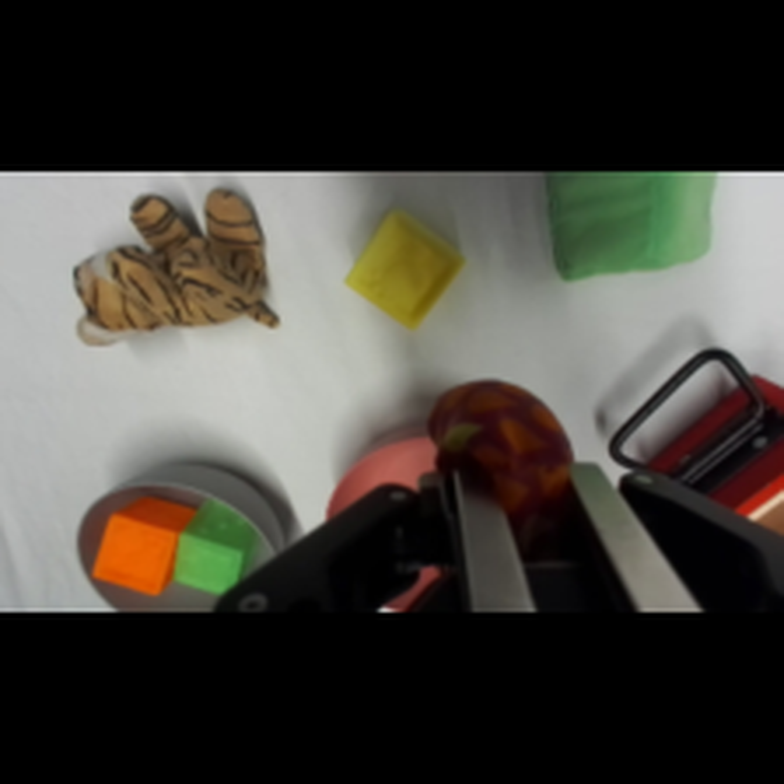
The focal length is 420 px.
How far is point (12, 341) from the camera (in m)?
0.358
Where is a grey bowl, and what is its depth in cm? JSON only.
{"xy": [176, 540], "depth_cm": 35.1}
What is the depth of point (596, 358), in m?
0.326
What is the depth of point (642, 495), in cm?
10.9
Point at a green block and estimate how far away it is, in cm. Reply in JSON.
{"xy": [631, 218], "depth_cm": 25.1}
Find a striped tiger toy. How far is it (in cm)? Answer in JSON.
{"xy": [176, 271], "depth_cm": 24.0}
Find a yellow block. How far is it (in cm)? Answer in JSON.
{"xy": [407, 267], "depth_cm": 26.5}
